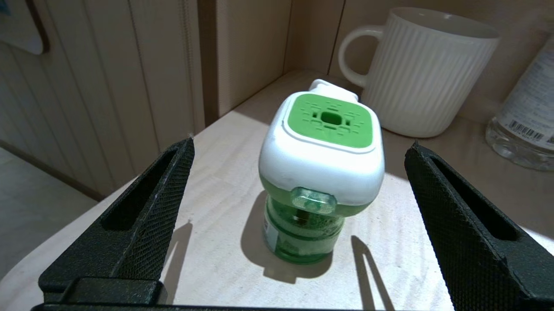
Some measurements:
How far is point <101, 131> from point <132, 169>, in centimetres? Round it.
Just about 13 cm.
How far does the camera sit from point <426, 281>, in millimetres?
Approximately 158 mm.
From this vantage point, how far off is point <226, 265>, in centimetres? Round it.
That's 15 cm.
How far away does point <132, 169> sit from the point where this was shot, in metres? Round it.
Close to 0.83 m.
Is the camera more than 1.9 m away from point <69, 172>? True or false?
False.
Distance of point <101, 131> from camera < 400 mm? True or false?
False.
